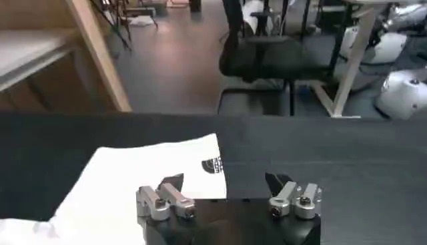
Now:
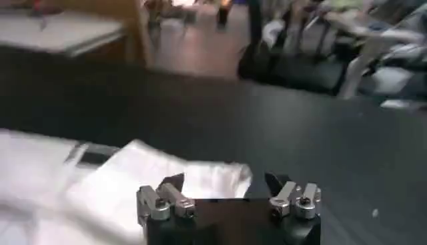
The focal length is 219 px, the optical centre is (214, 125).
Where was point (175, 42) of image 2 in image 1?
[148, 40]
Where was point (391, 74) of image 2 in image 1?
[391, 40]
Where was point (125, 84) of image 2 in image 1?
[36, 158]
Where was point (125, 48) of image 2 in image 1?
[74, 68]
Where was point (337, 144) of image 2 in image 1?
out of view
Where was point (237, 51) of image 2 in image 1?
[217, 39]
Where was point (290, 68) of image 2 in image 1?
[281, 53]
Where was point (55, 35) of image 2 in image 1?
out of view
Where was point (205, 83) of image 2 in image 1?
[170, 129]
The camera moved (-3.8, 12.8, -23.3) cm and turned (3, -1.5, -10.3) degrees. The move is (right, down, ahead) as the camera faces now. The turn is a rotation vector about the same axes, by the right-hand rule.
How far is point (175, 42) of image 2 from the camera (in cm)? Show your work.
Match in image 1: (148, 40)
Lens distortion: small
With the camera's turn undone = (148, 40) rotated by (-3, 1.5, 10.3) degrees = (170, 44)
Disparity in x = 170 - 175 = -5 px, too small to triangulate
Estimated depth: about 370.9 cm
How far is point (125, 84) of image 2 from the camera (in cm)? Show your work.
Match in image 1: (36, 158)
Lens distortion: small
With the camera's turn undone = (36, 158) rotated by (-3, 1.5, 10.3) degrees = (40, 137)
Disparity in x = 40 - 125 = -85 px
Pixels from centre = 40 - 214 = -174 px
Depth = (focal length * move right - pixels from centre * move ahead) / disparity = (219 * (-3.8) - (-174) * (-23.3)) / (-85) = (-832.2 - 4054.2) / (-85) = -4886.4 / (-85) = 57.5 cm
